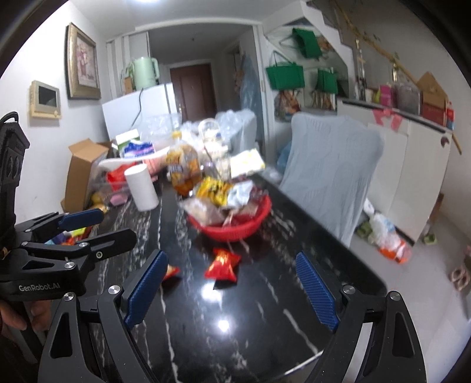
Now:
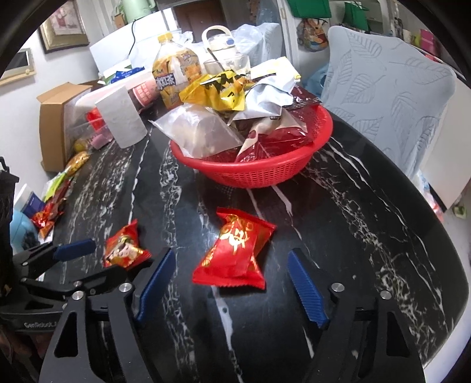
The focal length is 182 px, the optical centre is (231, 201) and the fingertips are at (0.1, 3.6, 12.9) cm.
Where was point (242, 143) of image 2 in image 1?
[224, 219]
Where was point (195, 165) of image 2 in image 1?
[204, 229]
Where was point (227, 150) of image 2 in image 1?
[218, 223]
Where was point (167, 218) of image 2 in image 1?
[184, 256]
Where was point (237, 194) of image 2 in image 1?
[221, 244]
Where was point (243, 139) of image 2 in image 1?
[225, 217]
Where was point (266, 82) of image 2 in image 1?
[237, 189]
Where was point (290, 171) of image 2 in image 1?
[247, 232]
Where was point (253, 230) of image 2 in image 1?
[229, 257]
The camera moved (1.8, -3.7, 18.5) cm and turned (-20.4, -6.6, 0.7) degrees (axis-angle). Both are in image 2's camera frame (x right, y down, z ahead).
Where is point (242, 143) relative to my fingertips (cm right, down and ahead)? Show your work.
Same point in image 1: (224, 219)
Lens distortion: too large to triangulate
Depth by eye ≈ 15.8 cm
Right of the camera ≈ 1.0 cm
Down from the camera ≈ -5.2 cm
From the fingertips = (right, down, depth) - fingertips = (1.0, -5.2, 15.8) - (0.1, 3.6, 12.9) = (0.9, -8.8, 2.9) cm
Between the fingers? no
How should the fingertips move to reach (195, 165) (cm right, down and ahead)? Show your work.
Same point in image 1: (204, 229)
Lens distortion: small
Corrected for the turn = (204, 229) rotated by (20.4, 6.6, -0.7) degrees = (225, 164)
Parallax in x = 225 - 195 = 30 px
Pixels from centre = 225 - 231 = -6 px
Depth = (focal length * move right - pixels from centre * move ahead) / parallax = (182 * 1.8 - (-6) * 18.5) / 30 = (327.6 - (-111)) / 30 = 438.6 / 30 = 14.6 cm
Right of the camera ≈ -3.0 cm
Down from the camera ≈ -3.0 cm
From the fingertips = (right, down, depth) - fingertips = (-3.0, -3.0, 14.6) - (0.1, 3.6, 12.9) = (-3.1, -6.6, 1.7) cm
Between the fingers? no
